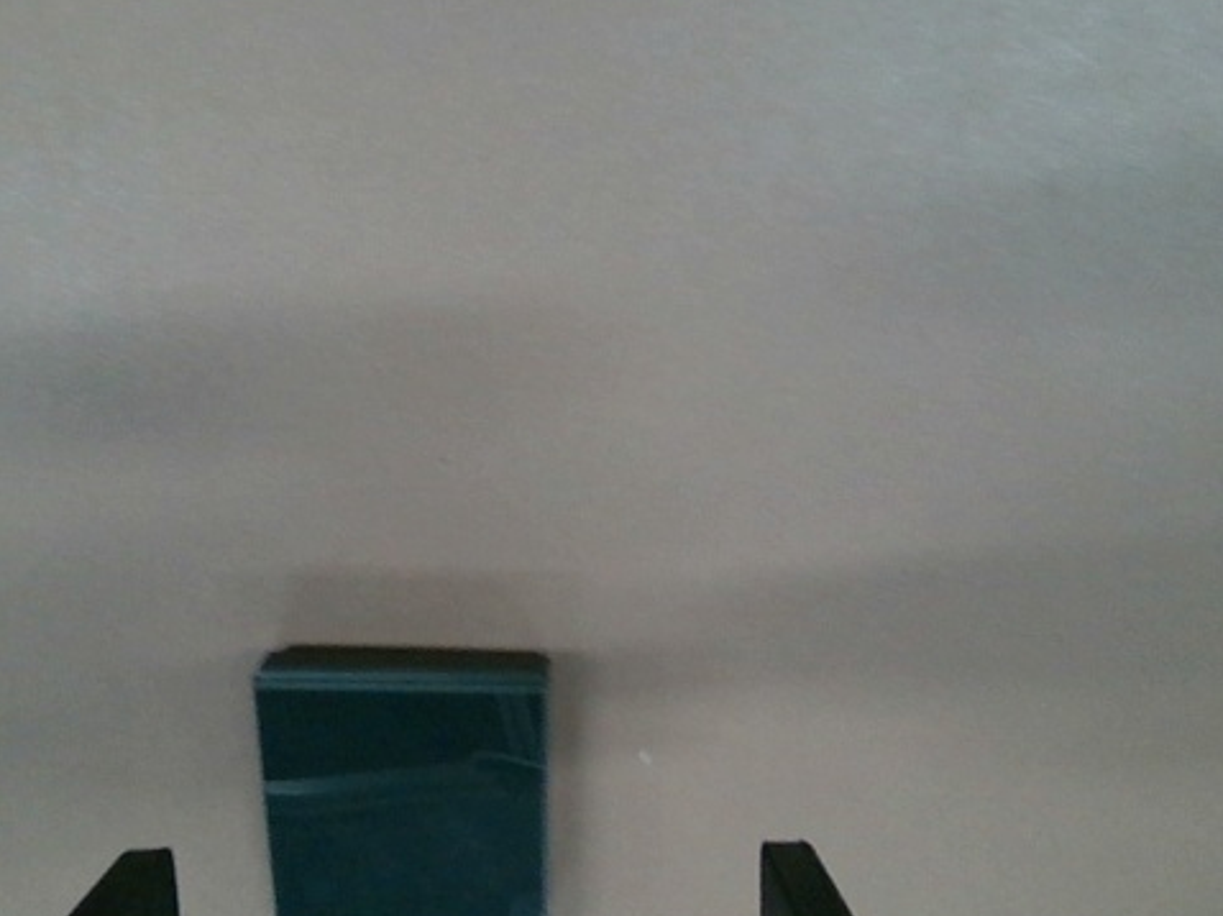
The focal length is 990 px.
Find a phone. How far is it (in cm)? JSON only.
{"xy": [402, 807], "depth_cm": 24.0}
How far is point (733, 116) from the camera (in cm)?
20.9
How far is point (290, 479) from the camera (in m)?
0.237
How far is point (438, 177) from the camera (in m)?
0.216
